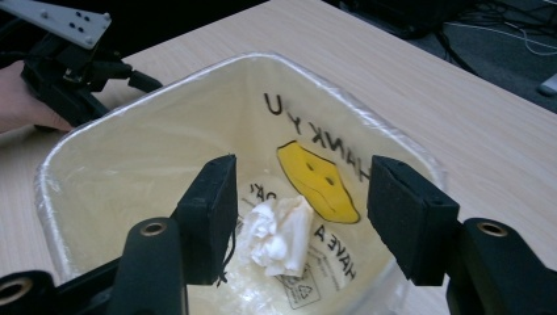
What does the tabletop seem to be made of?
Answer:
It seems to be made of light-coloured wood or a wood-look laminate.
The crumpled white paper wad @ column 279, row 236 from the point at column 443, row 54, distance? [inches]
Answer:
Looks like 66.1 inches.
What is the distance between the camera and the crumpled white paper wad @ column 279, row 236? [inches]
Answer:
Its depth is about 9.1 inches.
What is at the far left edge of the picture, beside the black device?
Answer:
It is part of a person's hand.
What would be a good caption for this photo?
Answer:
A robot gripper reaches over a lined bin on a wooden table.
